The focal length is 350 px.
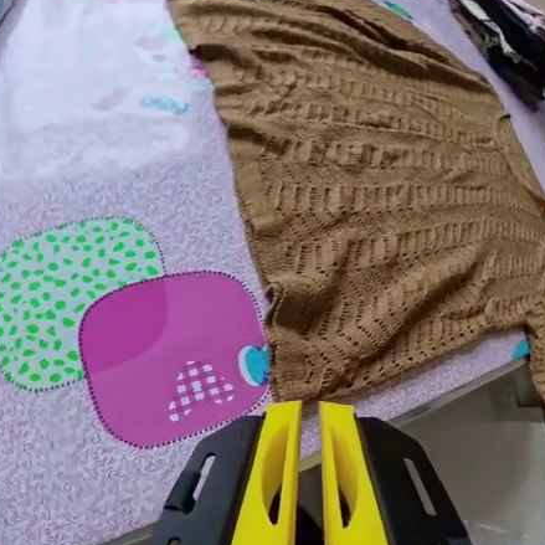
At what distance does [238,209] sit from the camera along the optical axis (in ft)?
1.058

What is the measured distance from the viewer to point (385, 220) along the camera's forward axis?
369 mm

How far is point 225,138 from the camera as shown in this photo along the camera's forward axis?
35.2 centimetres

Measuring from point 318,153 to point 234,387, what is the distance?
0.254 meters

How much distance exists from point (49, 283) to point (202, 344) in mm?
131

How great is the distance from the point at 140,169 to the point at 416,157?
322 mm

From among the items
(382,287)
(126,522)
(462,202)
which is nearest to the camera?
(126,522)

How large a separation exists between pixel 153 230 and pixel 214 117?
0.483ft

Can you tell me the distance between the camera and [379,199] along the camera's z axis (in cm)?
37.8

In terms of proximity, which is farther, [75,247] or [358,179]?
[358,179]

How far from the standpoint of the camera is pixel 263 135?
13.84 inches

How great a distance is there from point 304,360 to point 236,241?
11.7 cm

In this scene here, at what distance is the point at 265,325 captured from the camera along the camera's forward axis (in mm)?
284

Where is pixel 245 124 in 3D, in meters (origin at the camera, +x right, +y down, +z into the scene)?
(-0.029, -0.148, 0.349)

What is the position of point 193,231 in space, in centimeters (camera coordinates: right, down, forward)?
(-6.6, -3.6, 29.9)

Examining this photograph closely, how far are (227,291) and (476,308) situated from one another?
28.5 cm

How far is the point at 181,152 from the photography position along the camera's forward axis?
330mm

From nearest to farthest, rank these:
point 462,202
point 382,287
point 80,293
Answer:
point 80,293
point 382,287
point 462,202

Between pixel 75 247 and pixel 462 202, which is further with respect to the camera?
pixel 462 202

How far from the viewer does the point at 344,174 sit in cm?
37.5

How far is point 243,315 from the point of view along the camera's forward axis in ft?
0.929

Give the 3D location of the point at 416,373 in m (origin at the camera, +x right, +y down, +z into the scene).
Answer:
(0.144, 0.094, 0.317)

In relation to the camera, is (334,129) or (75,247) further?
(334,129)
